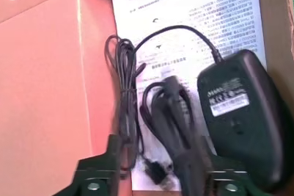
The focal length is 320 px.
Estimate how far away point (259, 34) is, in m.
0.246
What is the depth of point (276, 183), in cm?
21.2
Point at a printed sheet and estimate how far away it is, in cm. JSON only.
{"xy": [194, 4], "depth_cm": 27.4}
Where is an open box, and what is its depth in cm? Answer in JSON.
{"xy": [25, 100], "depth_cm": 35.3}
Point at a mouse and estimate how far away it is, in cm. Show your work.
Position in the image: (245, 117)
Edges: (217, 63), (278, 185)
Size in pixels = sqrt((278 - 217)**2 + (185 - 63)**2) = 136 px
Physical size ~ 9.5 cm
Depth = focal length * physical size / size in pixels = 320 * 9.5 / 136 = 22.4 cm
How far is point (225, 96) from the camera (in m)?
0.229
